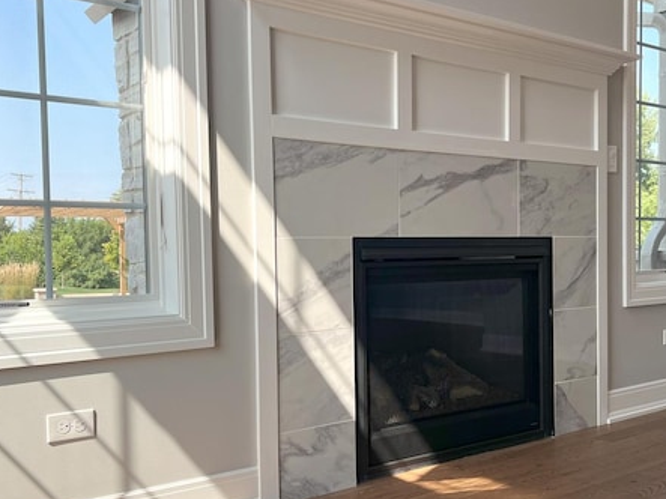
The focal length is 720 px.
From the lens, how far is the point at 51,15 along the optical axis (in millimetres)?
2427

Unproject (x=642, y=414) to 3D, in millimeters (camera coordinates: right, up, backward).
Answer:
(1749, -929, -3987)

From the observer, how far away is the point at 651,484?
283 centimetres

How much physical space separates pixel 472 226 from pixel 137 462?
1779 millimetres

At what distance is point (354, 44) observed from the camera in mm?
2899

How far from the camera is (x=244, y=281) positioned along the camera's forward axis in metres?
2.65

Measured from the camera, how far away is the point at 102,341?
92.3 inches

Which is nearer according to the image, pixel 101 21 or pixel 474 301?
pixel 101 21

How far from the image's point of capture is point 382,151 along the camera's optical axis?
300 cm

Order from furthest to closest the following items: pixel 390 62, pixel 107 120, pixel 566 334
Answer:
1. pixel 566 334
2. pixel 390 62
3. pixel 107 120

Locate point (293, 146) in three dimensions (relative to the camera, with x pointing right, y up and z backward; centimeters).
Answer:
(-15, 39, -275)

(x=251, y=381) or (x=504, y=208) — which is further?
(x=504, y=208)

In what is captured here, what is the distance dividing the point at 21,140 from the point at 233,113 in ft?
2.35

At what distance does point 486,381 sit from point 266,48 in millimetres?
1866

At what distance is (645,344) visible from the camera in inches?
160

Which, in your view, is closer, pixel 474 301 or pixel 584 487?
pixel 584 487

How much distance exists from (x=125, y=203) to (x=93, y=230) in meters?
0.15

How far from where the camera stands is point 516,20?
346cm

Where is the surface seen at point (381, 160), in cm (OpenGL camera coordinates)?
(20, 37, -299)

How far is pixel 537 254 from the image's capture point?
11.6ft

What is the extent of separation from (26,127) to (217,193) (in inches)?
25.5

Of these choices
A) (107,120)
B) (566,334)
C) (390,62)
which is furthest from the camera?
(566,334)

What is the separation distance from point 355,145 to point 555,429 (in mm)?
1815
